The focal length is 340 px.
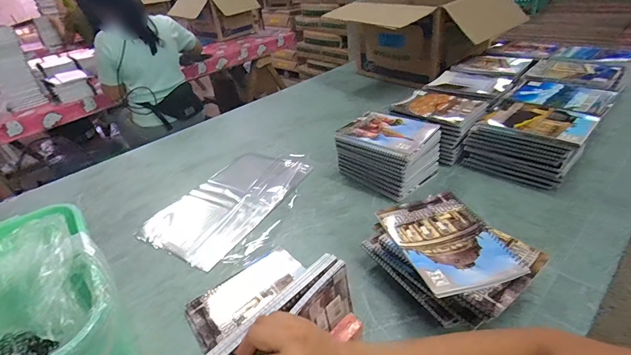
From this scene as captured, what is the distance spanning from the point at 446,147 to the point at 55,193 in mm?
1086

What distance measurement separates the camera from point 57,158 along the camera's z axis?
2320mm

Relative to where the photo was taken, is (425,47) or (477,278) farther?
(425,47)

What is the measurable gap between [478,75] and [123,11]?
1.52m

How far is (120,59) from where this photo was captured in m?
1.57

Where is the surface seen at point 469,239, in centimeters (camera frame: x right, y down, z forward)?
(24.3, 9.8, 53.3)

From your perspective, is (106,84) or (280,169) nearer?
(280,169)

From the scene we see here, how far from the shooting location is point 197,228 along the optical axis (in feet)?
2.51

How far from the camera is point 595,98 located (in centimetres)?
87.7

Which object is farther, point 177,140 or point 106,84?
point 106,84

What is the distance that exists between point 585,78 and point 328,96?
32.36 inches

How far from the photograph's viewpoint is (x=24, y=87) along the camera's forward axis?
178.0cm

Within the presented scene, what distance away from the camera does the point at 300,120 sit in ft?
4.00

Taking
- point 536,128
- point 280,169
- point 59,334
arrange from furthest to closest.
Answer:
1. point 280,169
2. point 536,128
3. point 59,334

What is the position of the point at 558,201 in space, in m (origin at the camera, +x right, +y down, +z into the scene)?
(0.516, 0.051, 0.717)

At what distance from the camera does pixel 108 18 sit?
1570 mm

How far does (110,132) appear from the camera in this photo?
8.324 ft

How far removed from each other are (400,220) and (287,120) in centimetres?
73.4

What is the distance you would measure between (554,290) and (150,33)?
5.889 feet

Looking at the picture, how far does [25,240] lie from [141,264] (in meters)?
0.22

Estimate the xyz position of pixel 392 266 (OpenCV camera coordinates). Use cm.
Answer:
(12.7, 14.7, 56.0)

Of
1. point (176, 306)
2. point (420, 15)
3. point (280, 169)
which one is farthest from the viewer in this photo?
point (420, 15)

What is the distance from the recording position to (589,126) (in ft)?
2.38
